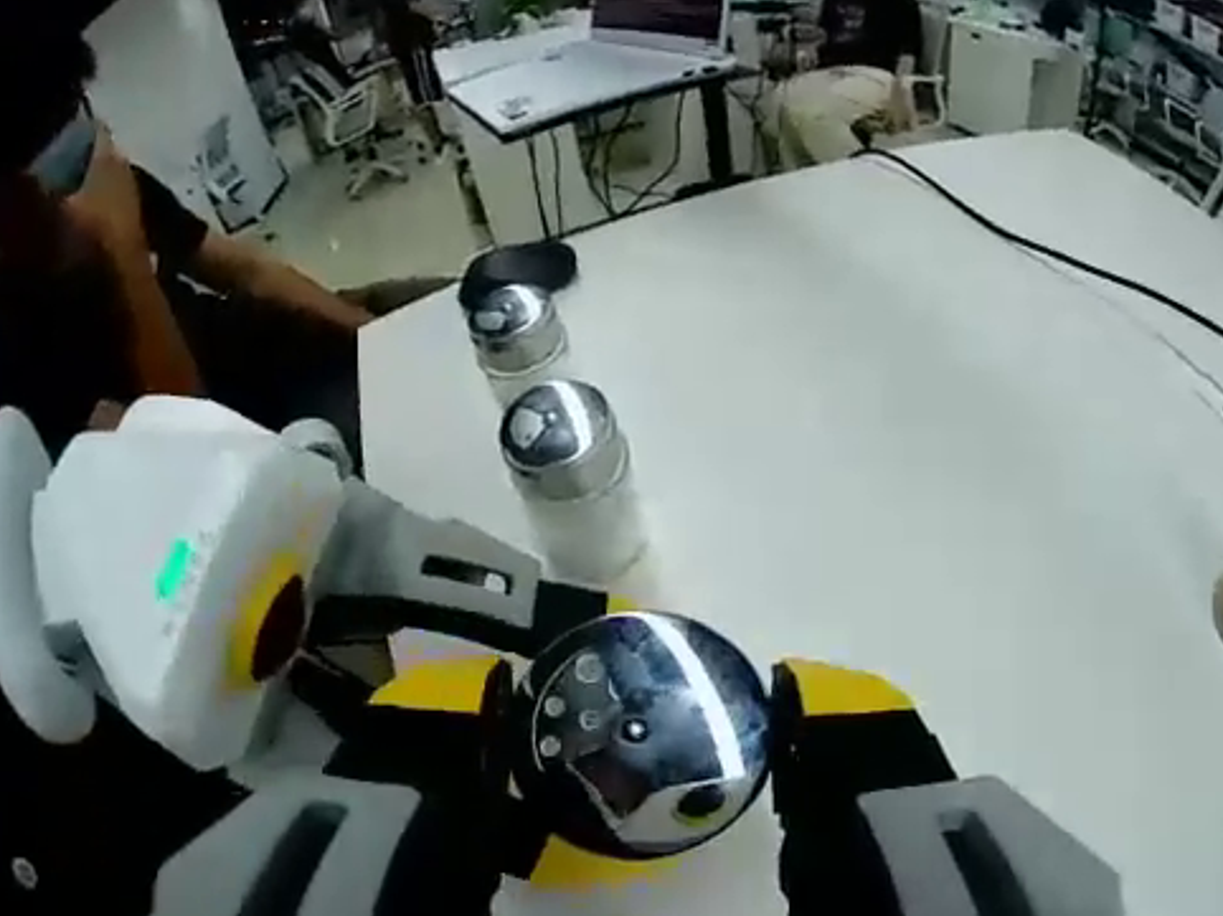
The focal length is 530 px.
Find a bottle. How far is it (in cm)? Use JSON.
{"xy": [564, 450], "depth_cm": 18.8}
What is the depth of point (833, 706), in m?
0.08
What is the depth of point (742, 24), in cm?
146.7
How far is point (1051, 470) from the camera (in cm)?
24.2
